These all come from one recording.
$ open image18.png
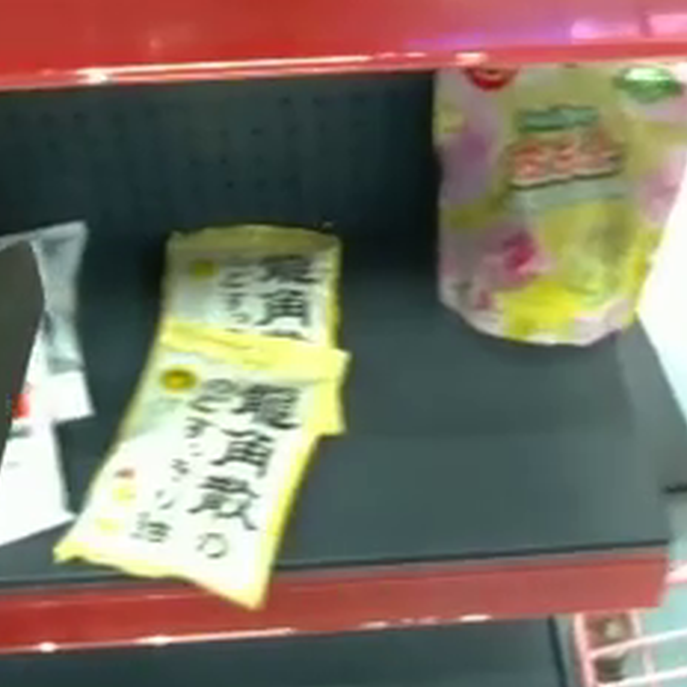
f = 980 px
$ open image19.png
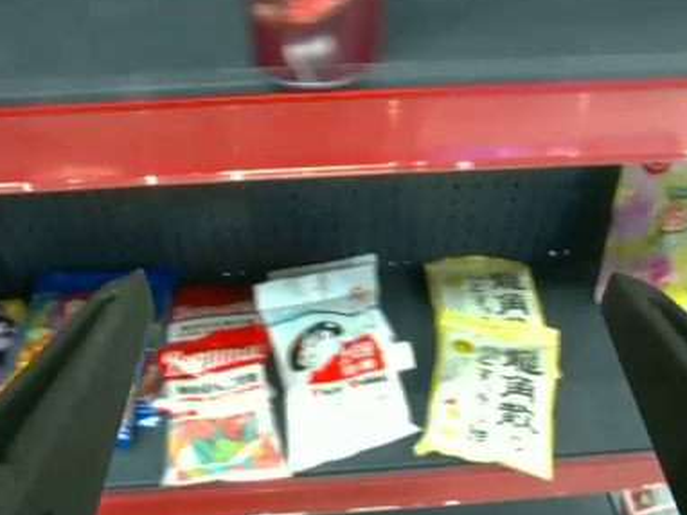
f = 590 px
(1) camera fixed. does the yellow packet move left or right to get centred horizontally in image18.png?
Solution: right
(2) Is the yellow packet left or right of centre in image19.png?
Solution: right
